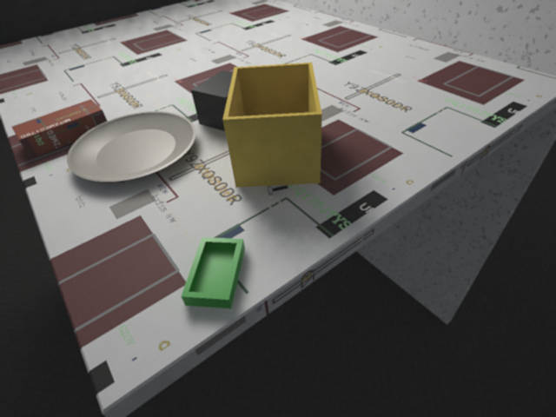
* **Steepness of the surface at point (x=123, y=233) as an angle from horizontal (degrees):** 0°
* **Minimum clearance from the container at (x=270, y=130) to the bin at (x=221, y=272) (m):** 0.102 meters
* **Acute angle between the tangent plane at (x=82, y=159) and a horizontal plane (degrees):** 23°
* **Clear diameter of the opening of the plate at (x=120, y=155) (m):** 0.180 meters
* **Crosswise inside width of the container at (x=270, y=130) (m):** 0.101 meters
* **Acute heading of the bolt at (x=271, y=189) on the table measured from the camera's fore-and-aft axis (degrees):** 79°
